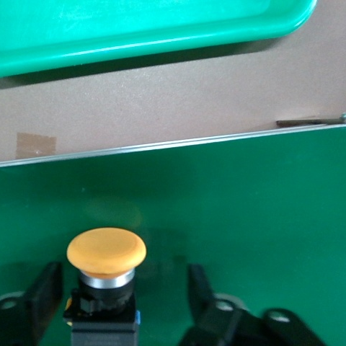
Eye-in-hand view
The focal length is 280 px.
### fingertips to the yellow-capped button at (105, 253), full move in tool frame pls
Left: 0.8 cm, up: 2.7 cm, back: 3.3 cm

